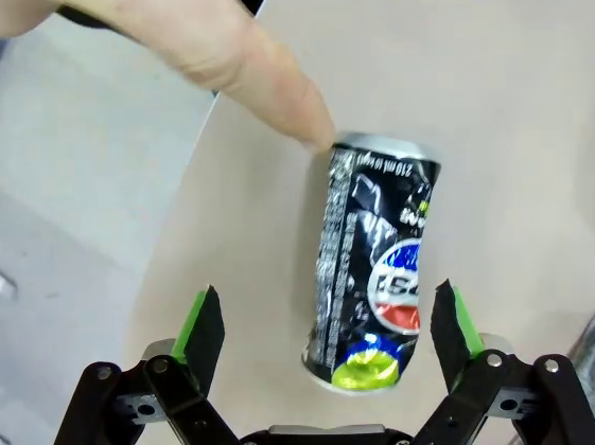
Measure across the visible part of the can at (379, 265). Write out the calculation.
Real size ≈ 4.4 cm
Endpoints: (317, 257), (419, 271)
Size in pixels = √((419 - 317)² + (271 - 257)²) = 103 px
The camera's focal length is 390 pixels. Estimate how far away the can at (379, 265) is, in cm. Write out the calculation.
Depth = focal length × real size / size in pixels = 390 × 4.4 / 103 = 16.7 cm
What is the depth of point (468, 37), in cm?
18.8
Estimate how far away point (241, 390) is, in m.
0.21
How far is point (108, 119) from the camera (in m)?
1.04
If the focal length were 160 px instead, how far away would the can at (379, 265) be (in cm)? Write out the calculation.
Depth = focal length × real size / size in pixels = 160 × 4.4 / 103 = 6.8 cm
